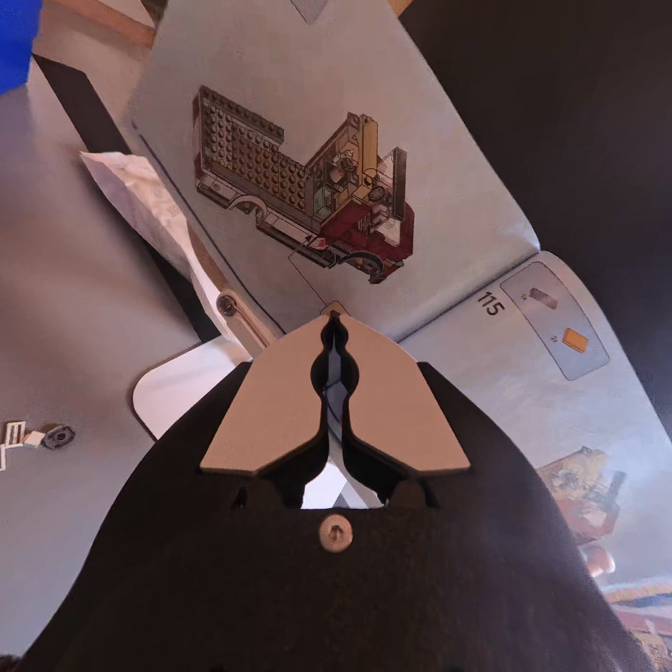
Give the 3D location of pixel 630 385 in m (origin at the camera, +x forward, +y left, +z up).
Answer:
(0.118, -0.123, -0.021)

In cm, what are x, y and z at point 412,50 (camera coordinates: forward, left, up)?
(10.5, -2.9, 10.6)

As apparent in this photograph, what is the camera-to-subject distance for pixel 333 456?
0.153 metres

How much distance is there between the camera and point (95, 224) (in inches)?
11.13

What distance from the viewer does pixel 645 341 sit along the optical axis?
119 mm

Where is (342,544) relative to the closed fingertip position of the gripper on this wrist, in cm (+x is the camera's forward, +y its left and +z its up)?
(-9.3, -0.2, -4.6)

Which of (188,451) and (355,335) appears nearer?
(188,451)

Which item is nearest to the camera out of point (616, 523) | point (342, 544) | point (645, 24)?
point (342, 544)

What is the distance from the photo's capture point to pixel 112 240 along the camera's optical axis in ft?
0.941

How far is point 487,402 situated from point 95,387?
0.279 meters

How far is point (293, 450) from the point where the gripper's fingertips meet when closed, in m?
0.085

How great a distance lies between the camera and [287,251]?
134mm

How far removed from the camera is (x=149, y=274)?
0.296 m

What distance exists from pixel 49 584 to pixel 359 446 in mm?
237

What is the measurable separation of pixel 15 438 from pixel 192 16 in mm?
262

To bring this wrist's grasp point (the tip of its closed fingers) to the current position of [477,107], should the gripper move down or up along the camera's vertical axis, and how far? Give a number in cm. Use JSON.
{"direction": "up", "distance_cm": 8.3}

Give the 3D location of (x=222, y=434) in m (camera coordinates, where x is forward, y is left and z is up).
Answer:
(0.071, 0.029, -0.025)

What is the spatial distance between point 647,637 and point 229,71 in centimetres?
57.5

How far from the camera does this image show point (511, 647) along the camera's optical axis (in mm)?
38

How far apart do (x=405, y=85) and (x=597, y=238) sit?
3.82 inches

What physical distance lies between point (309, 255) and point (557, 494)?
17.0 cm

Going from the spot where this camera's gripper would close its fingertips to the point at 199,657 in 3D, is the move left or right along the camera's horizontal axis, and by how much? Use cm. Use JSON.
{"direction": "left", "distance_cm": 1.8}

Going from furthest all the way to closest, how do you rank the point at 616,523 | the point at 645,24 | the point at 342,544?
the point at 616,523
the point at 645,24
the point at 342,544

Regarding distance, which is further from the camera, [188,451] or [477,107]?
[477,107]

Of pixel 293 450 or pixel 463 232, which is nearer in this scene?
pixel 293 450

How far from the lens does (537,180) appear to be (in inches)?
4.50

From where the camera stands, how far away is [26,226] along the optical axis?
0.243m
